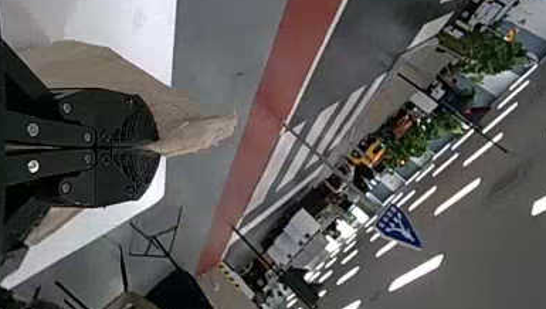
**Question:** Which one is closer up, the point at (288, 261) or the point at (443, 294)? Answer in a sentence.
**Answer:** It looks like the point at (443, 294) is nearer.

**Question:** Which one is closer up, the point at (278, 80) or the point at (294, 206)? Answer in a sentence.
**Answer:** It looks like the point at (278, 80) is nearer.

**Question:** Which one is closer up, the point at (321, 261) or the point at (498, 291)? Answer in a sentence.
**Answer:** It looks like the point at (498, 291) is nearer.

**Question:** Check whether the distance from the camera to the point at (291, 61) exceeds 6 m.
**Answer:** no

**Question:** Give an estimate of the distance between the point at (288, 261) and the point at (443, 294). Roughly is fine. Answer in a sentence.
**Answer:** It's about 5.6 m.

